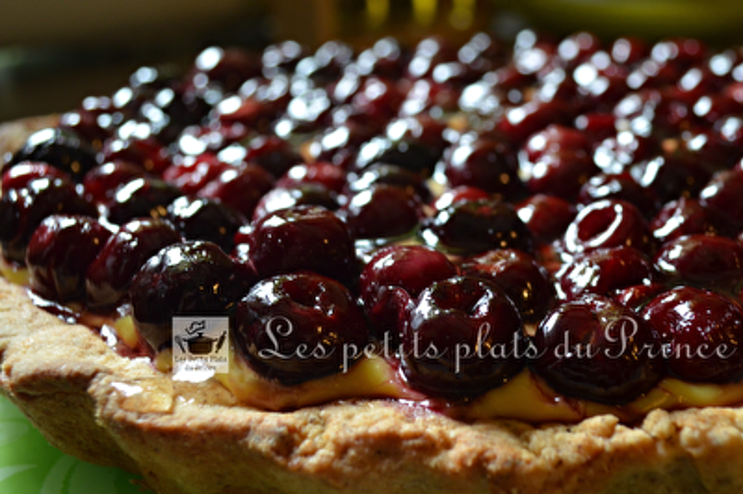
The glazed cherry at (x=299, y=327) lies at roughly 0.20 metres from the camera.
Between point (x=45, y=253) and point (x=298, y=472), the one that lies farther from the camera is point (x=45, y=253).
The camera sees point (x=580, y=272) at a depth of 0.22 metres.
